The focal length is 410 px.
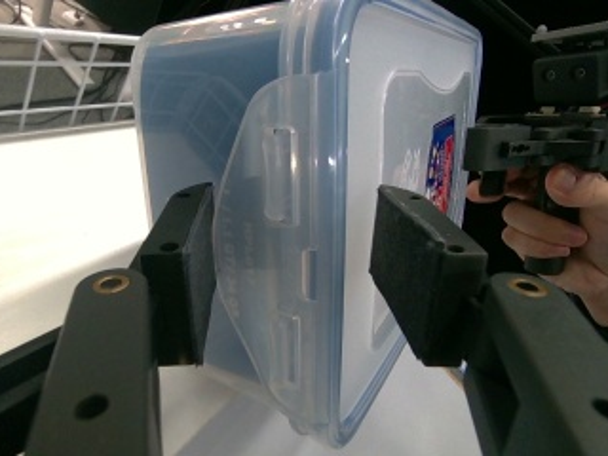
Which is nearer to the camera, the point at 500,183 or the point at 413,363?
the point at 500,183

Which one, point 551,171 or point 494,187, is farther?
point 494,187

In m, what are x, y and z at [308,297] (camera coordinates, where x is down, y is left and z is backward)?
(0.020, -0.001, -0.121)

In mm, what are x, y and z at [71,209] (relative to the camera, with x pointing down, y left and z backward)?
(-18, 236, -397)

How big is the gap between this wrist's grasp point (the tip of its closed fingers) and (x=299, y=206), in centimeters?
0.8

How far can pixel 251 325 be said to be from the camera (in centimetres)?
14.1

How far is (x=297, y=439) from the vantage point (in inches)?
15.43

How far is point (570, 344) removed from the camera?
6.4 cm

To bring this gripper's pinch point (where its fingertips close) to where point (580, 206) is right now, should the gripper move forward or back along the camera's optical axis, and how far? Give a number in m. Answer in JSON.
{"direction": "forward", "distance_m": 0.132}

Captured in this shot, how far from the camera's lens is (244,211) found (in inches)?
5.01

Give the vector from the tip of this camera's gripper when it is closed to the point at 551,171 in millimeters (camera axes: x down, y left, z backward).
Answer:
(-34, -138, -131)

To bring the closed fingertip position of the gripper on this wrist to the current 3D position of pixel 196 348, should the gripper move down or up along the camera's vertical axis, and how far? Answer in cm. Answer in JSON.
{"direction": "down", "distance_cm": 2.3}

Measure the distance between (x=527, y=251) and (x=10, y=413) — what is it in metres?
0.296

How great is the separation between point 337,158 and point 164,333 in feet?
0.191

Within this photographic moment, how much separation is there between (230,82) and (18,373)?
0.090m

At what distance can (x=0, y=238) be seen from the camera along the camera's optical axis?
0.338 metres

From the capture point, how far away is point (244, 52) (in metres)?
0.113

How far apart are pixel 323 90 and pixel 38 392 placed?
85 millimetres

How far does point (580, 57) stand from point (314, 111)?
0.820ft

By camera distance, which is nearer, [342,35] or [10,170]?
[342,35]

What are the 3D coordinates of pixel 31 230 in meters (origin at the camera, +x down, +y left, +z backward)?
(0.003, 0.253, -0.360)

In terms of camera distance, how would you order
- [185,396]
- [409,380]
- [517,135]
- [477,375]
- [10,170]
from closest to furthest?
1. [477,375]
2. [517,135]
3. [185,396]
4. [10,170]
5. [409,380]

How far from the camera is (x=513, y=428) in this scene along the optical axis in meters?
0.063

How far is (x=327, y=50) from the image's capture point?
9.8 cm

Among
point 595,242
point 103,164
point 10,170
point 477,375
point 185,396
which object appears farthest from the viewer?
point 103,164

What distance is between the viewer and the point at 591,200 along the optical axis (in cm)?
24.0

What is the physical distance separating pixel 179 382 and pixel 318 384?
25.2 cm
